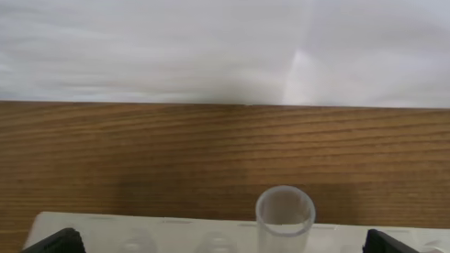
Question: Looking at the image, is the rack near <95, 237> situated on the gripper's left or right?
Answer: The answer is left.

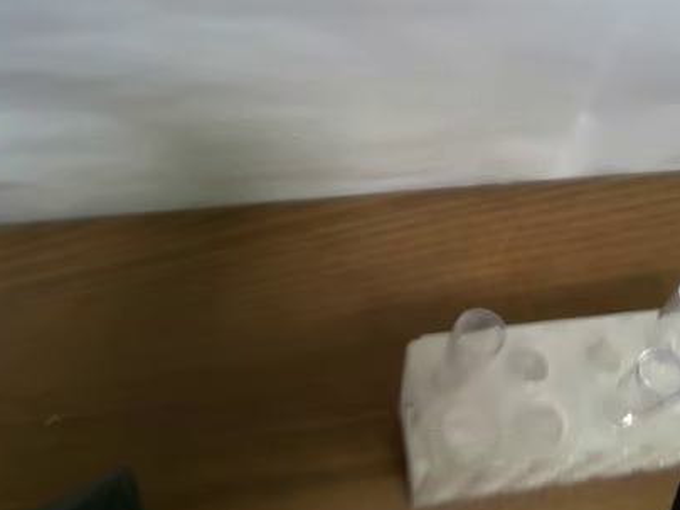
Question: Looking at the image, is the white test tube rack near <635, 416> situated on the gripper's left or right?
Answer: The answer is right.

